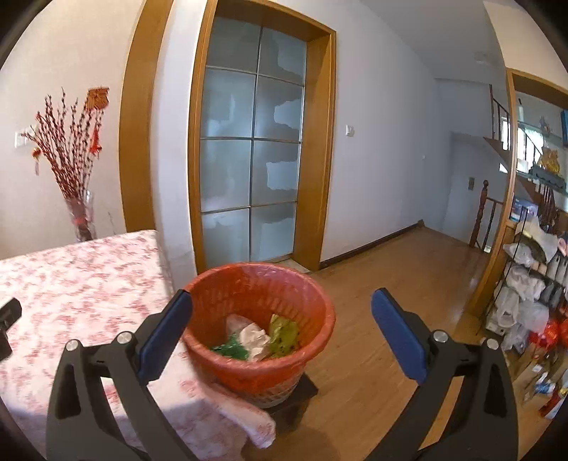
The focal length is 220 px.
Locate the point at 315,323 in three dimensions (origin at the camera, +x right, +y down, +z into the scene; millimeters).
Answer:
(65, 184, 404)

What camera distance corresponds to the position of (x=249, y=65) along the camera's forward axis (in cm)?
121.7

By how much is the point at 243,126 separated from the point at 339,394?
1.726m

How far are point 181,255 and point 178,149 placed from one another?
1.903ft

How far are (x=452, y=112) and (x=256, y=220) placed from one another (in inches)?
184.70

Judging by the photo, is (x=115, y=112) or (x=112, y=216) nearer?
(x=115, y=112)

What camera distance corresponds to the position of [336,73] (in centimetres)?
133.3

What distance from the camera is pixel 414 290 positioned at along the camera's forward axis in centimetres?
163.0

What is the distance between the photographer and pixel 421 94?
2.252 m

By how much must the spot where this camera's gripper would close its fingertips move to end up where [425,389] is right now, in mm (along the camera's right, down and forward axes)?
(42, 11, -88)

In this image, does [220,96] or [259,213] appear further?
[259,213]

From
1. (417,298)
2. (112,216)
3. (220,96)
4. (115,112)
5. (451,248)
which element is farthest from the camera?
(451,248)

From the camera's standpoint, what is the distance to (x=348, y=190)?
6.041 feet

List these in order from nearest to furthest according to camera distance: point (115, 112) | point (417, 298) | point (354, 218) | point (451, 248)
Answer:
point (115, 112) → point (417, 298) → point (354, 218) → point (451, 248)

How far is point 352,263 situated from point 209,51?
218.4 cm

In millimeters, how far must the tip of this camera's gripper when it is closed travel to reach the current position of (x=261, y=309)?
423

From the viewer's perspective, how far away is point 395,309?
8.6 centimetres

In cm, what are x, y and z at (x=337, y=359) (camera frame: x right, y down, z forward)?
(30.3, 70.2, 102.4)

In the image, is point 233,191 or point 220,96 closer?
point 220,96

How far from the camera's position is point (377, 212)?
2270 millimetres

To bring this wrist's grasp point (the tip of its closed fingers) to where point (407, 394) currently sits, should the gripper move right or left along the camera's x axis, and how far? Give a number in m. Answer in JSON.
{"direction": "right", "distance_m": 0.632}

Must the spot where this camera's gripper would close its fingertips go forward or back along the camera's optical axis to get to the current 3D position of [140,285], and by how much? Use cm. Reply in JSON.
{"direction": "forward", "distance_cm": 22.8}

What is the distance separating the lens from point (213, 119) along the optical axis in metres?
1.259

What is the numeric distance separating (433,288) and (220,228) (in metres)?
1.960

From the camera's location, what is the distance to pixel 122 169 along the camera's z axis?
792 millimetres

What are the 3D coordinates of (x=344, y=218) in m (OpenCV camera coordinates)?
(0.562, -0.117, 1.926)

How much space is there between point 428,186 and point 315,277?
2871 mm
